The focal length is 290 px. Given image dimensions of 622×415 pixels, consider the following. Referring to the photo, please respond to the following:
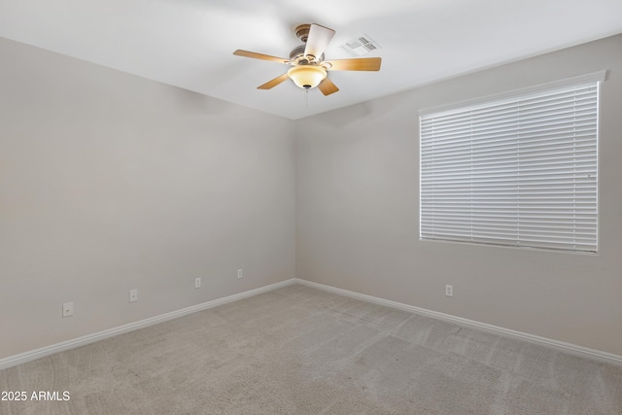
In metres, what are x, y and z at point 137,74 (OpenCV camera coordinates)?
(-1.77, -1.36, 3.00)

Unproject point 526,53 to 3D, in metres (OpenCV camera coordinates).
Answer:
(1.93, -1.38, 2.63)

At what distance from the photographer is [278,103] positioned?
391 cm

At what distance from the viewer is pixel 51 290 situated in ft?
8.32

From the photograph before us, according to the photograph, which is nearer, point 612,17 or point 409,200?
point 612,17

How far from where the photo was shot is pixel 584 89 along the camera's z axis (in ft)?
8.11

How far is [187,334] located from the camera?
2.91m

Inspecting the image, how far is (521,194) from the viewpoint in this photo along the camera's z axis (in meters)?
2.75

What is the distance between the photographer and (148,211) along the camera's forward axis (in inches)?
123

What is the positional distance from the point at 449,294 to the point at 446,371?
106 cm

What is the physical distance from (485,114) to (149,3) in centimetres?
303

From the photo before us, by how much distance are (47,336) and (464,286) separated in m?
3.92

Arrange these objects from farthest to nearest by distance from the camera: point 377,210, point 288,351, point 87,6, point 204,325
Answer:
point 377,210
point 204,325
point 288,351
point 87,6

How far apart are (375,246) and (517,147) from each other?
1847mm

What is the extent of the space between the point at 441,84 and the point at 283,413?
3.38 m

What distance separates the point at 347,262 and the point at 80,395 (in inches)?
117

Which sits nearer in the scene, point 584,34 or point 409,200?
point 584,34

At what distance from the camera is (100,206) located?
2807 mm

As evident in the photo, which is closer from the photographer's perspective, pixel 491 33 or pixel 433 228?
pixel 491 33

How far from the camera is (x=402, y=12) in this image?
2.03m

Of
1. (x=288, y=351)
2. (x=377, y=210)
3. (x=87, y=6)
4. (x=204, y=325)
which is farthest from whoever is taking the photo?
(x=377, y=210)

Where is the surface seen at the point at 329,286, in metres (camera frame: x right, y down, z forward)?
(0.28, 1.15, 4.28)

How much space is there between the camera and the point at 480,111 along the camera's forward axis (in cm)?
298
